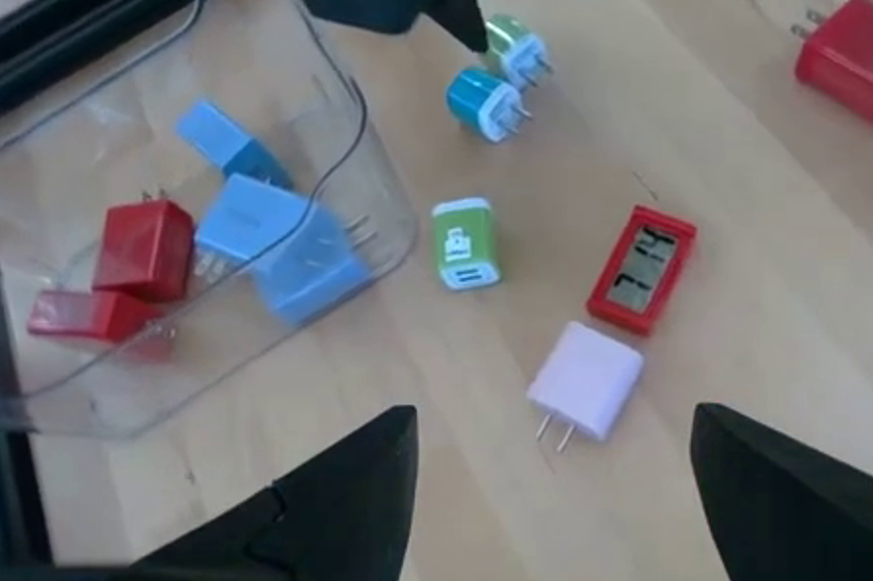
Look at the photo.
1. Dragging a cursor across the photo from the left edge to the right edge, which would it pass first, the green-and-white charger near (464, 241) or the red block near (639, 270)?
The green-and-white charger.
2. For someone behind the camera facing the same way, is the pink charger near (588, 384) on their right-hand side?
Yes.
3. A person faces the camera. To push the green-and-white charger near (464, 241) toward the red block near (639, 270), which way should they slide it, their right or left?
Left.
